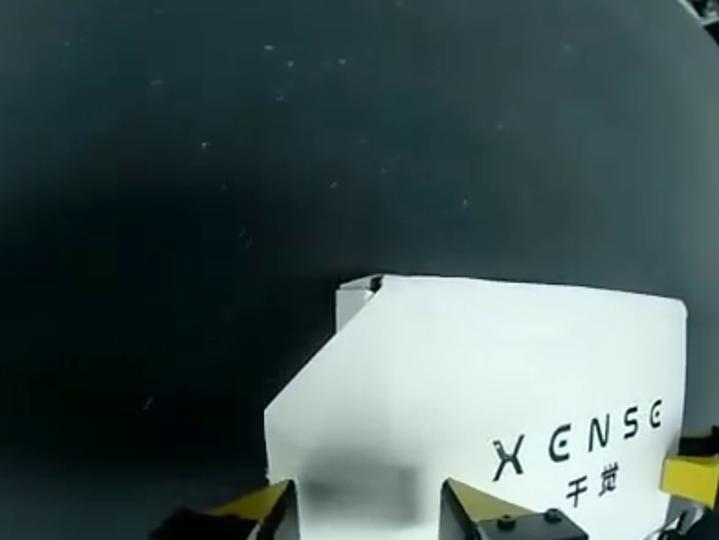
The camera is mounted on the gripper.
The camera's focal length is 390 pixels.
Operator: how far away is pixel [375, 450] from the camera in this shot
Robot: 11.7 cm.
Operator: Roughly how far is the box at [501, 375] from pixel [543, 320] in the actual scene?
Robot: 2.9 cm.
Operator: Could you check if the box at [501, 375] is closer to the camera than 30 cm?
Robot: Yep.
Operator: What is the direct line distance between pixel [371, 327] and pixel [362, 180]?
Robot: 6.8 cm.
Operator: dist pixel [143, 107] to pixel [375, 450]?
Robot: 16.5 cm.
